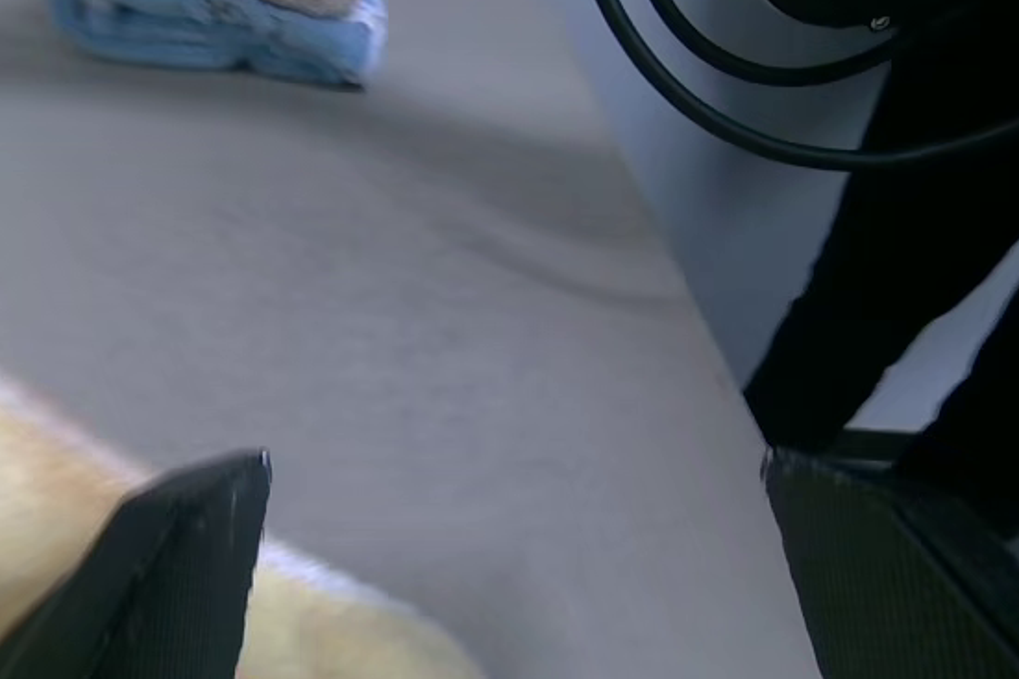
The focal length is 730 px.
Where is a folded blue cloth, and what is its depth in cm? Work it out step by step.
Pixel: (217, 19)
Endpoints: (55, 17), (385, 32)
Apparent span = sqrt((385 - 55)^2 + (32 - 17)^2) = 330 px
True span: about 16.3 cm
Depth = focal length * true span / apparent span = 730 * 16.3 / 330 = 36.1 cm
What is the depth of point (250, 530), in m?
0.095
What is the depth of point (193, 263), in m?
0.248
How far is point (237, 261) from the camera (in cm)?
25.2
